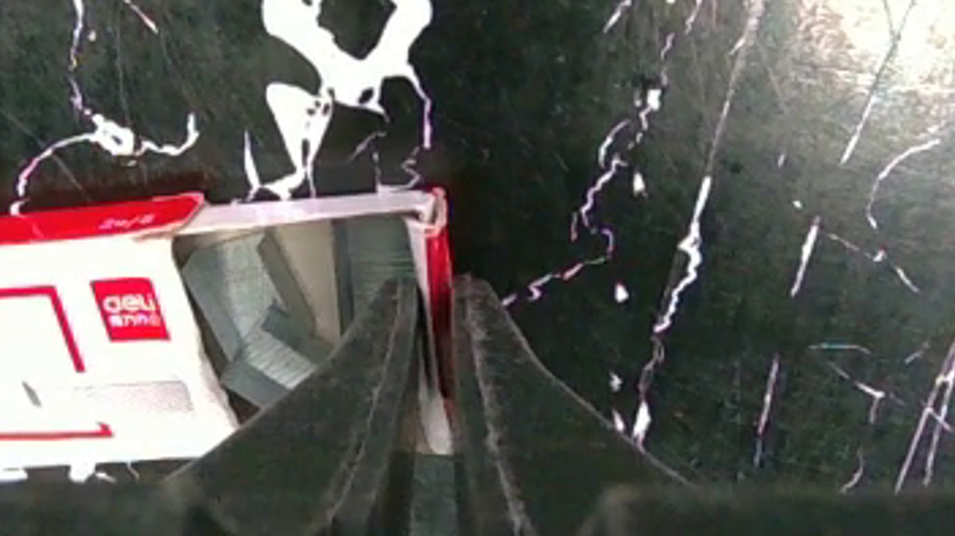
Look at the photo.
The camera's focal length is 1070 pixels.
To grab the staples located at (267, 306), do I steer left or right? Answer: Left.
